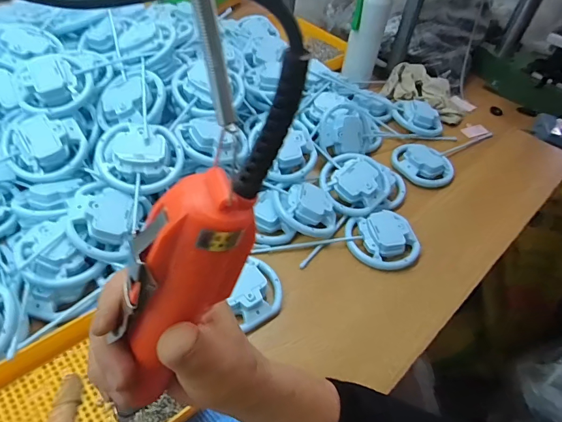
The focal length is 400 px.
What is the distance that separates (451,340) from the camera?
115.9cm

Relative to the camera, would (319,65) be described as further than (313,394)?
Yes

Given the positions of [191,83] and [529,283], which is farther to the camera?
[529,283]

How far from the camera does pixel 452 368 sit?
114.8cm

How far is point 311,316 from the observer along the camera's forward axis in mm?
495

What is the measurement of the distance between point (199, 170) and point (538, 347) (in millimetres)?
1032

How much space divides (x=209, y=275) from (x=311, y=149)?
448mm

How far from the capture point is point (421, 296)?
53.2cm

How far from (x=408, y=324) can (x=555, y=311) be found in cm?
78.8

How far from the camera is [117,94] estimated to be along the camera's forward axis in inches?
21.46

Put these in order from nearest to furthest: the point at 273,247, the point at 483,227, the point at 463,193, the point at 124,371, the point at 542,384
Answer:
the point at 124,371, the point at 273,247, the point at 483,227, the point at 463,193, the point at 542,384

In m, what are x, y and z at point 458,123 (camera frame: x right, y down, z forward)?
(0.363, -0.179, 0.832)

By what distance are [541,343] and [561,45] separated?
0.737 m

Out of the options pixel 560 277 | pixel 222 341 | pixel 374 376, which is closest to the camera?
pixel 222 341

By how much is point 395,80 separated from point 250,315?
0.645 m

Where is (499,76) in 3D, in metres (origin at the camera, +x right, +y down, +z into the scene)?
(0.567, -0.348, 1.062)

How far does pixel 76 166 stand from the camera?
0.518 metres

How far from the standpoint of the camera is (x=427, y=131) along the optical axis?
780 mm

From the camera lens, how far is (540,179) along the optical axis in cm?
73.4

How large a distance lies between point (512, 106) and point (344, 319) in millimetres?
770

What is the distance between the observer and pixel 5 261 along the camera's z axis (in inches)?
18.60

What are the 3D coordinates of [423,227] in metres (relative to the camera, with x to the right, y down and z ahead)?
(0.219, 0.025, 0.617)

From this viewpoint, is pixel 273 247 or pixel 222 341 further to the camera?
pixel 273 247
